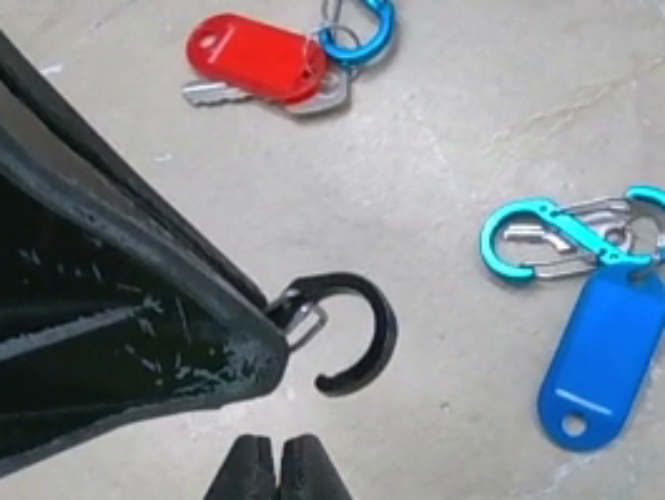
Q1. The spot at pixel 89,265 is less than 7 centimeters from camera, true?
A1. no

Q2. how far apart the spot at pixel 332,182 and the spot at pixel 89,265
Answer in a sentence.
A2. The distance is about 15.8 centimeters.

Q3. What is the distance between the camera and the spot at pixel 332,182? Tell me briefly.
A3. Approximately 28.9 centimeters.

Q4. Camera-to-spot at pixel 470,413 range? Tell me briefly.
A4. Estimated at 25.5 centimeters.

